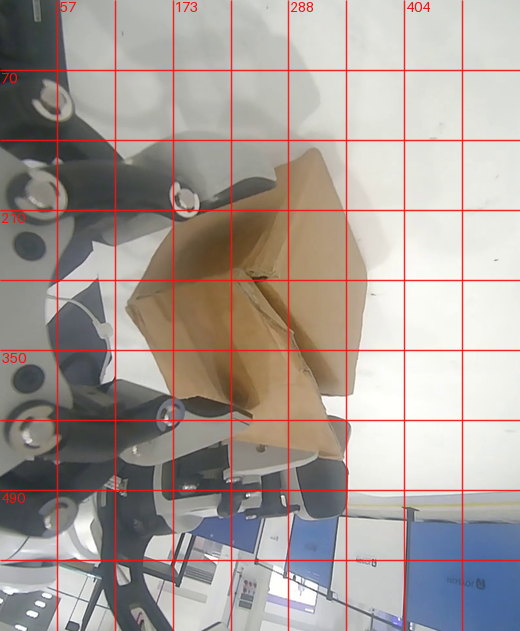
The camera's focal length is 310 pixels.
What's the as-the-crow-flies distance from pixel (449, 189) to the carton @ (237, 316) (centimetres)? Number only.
11.5
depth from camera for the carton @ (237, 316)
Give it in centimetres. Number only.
10.5
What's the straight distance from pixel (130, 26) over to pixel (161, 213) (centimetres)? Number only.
10.0
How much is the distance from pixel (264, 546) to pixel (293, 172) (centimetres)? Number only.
650.1
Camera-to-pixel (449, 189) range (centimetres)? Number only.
14.2
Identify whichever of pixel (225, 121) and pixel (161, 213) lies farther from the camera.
pixel (225, 121)
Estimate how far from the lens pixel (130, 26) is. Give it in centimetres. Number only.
11.8
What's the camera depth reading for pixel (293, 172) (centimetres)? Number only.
13.4
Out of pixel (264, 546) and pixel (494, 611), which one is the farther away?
pixel (264, 546)
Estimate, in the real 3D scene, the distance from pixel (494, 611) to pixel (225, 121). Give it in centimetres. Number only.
376.5
